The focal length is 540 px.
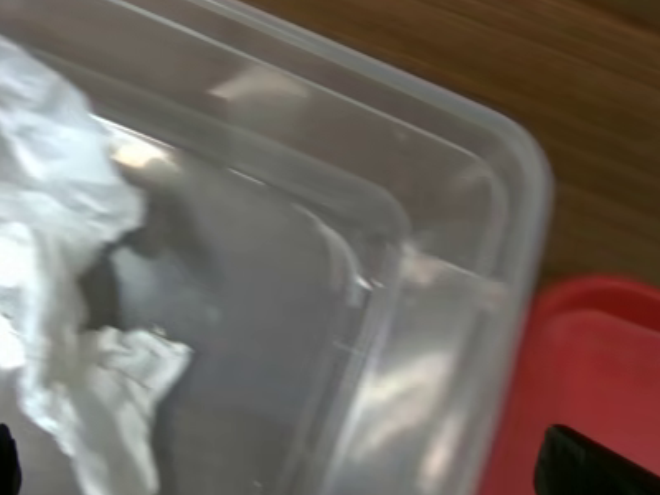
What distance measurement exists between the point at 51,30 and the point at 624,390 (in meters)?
0.30

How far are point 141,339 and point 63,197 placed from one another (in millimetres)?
61

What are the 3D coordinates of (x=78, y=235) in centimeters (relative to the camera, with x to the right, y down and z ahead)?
(-9.4, -0.5, 19.1)

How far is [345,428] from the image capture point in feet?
0.73

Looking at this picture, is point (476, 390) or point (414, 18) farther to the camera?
point (414, 18)

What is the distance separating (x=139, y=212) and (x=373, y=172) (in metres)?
0.11

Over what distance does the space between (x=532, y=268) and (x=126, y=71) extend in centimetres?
18.9

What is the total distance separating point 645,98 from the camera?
0.923ft

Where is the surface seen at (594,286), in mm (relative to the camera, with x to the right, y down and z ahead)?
(113, 17, 240)

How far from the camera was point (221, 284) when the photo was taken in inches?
8.93

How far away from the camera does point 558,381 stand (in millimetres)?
242

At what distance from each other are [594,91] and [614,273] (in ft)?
0.30

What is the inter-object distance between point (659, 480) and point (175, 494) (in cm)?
18.2

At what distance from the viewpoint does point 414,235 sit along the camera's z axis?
246 mm

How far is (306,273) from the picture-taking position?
9.19 inches

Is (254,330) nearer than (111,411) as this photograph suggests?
No

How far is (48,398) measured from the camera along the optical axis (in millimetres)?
167

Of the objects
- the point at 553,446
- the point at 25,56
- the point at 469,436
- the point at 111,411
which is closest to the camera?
the point at 553,446

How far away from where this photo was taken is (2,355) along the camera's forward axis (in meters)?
0.21

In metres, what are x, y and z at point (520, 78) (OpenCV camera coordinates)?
(0.092, -0.082, 0.273)

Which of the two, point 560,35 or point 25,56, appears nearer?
point 25,56

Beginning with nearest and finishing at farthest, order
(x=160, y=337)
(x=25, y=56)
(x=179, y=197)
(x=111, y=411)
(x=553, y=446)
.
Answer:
(x=553, y=446) < (x=25, y=56) < (x=111, y=411) < (x=160, y=337) < (x=179, y=197)

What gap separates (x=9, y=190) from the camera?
0.642 feet
